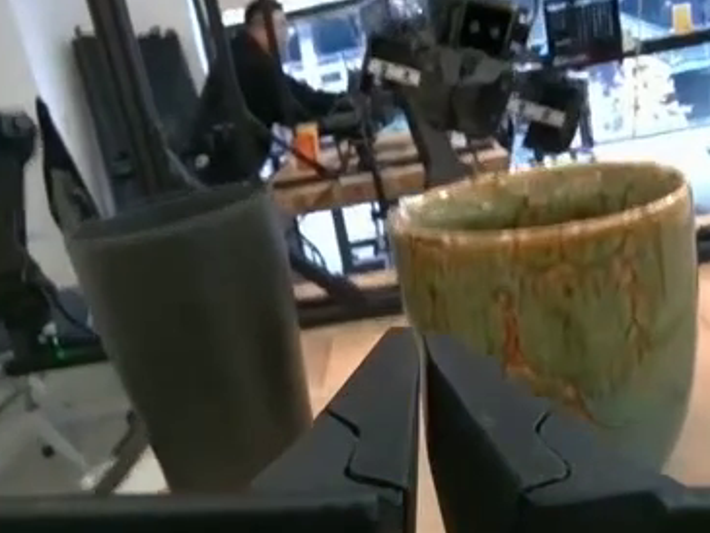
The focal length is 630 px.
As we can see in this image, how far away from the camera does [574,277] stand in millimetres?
172

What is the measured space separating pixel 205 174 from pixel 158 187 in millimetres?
1395

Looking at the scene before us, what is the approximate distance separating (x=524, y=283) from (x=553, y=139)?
386mm

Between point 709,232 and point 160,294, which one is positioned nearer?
point 160,294

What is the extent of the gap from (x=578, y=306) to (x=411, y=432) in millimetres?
118

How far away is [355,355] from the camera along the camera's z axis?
741mm

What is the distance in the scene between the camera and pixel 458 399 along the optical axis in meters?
0.08

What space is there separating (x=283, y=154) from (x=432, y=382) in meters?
2.28

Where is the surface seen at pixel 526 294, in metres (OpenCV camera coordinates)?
(0.048, 0.008, 0.176)

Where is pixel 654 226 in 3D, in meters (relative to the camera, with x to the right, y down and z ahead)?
(0.083, -0.011, 0.174)

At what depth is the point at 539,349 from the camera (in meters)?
0.18

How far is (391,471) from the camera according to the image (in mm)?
62

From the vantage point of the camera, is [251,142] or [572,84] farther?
[251,142]

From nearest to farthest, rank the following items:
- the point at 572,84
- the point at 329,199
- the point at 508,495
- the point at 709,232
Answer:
1. the point at 508,495
2. the point at 572,84
3. the point at 709,232
4. the point at 329,199

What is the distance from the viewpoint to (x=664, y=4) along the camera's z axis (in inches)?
169.60

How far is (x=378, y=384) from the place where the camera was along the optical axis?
0.08 m

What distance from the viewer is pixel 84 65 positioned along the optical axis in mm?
4395

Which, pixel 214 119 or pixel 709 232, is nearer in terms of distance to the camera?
pixel 709 232

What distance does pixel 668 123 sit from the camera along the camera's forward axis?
4539 millimetres

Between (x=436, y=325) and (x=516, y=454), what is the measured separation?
130 mm

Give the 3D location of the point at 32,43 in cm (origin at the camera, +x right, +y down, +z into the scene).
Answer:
(-199.8, -138.1, 393.7)

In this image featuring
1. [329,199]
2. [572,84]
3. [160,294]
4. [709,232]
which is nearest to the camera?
[160,294]
